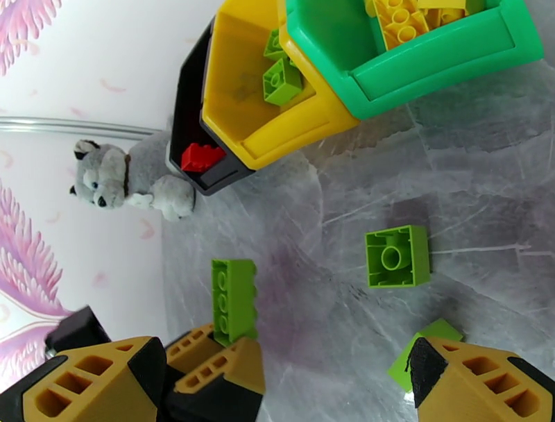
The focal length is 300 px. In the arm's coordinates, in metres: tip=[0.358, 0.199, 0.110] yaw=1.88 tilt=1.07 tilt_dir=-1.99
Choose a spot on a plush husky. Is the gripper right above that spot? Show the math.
Plush husky: pixel (139, 178)
Going straight down, the gripper lands at: (427, 310)
Offset right in the picture ≈ -0.388 m
Offset up in the picture ≈ 0.152 m
Picture right, in the arm's axes = (cos(yaw), sin(yaw)) = (cos(1.88), sin(1.88)) = (-0.304, 0.953)
Picture up, in the arm's axes = (-sin(yaw), cos(yaw)) = (-0.953, -0.304)
Move = offset right * picture right + offset up * picture up = -0.388 * (-0.304, 0.953) + 0.152 * (-0.953, -0.304) = (-0.027, -0.416) m
Target = tip + move = (0.358, 0.199) + (-0.027, -0.416) = (0.331, -0.217) m
Distance to move = sqrt((-0.027)^2 + (-0.416)^2) = 0.417 m
Lined up (within 0.02 m)? 0.417 >= 0.02, so no
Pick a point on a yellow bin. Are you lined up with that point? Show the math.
Yellow bin: pixel (261, 130)
Going straight down, the gripper lands at: (427, 310)
Offset right in the picture ≈ -0.101 m
Offset up in the picture ≈ 0.129 m
Picture right, in the arm's axes = (cos(yaw), sin(yaw)) = (cos(1.88), sin(1.88)) = (-0.304, 0.953)
Picture up, in the arm's axes = (-sin(yaw), cos(yaw)) = (-0.953, -0.304)
Move = offset right * picture right + offset up * picture up = -0.101 * (-0.304, 0.953) + 0.129 * (-0.953, -0.304) = (-0.092, -0.135) m
Target = tip + move = (0.358, 0.199) + (-0.092, -0.135) = (0.266, 0.064) m
Distance to move = sqrt((-0.092)^2 + (-0.135)^2) = 0.163 m
Lined up (within 0.02 m)? 0.163 >= 0.02, so no
